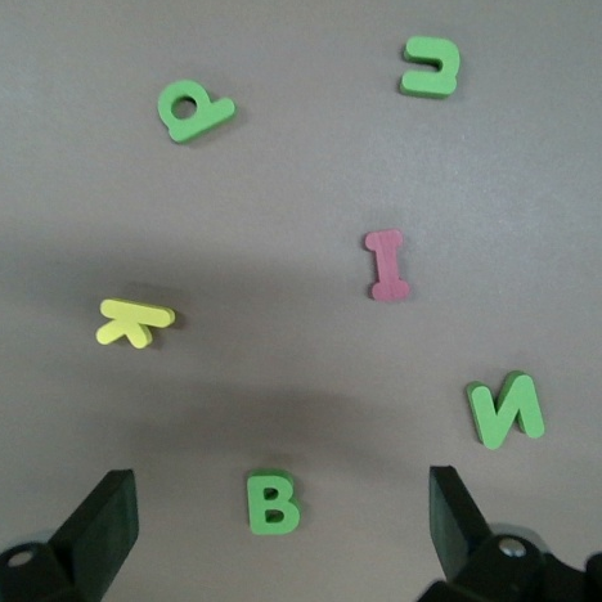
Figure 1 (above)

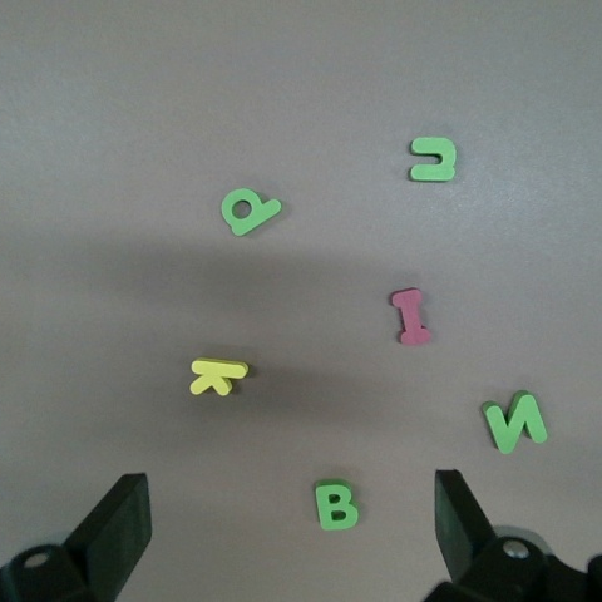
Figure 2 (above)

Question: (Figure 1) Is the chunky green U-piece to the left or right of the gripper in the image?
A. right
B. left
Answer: A.

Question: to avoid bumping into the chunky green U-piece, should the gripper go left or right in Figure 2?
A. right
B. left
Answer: B.

